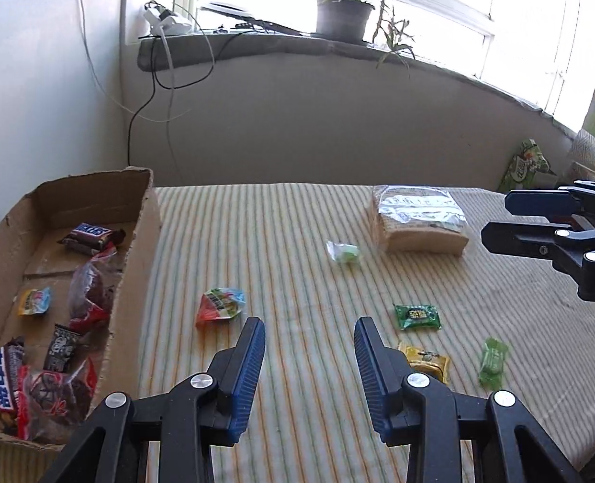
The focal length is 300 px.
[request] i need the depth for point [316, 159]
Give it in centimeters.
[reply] 70.6
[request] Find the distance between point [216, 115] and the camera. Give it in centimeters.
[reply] 59.2
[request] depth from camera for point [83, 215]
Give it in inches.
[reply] 10.6
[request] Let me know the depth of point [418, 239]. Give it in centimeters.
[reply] 29.0
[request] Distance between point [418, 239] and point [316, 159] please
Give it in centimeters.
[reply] 46.9
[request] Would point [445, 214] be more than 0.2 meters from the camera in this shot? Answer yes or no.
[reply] Yes
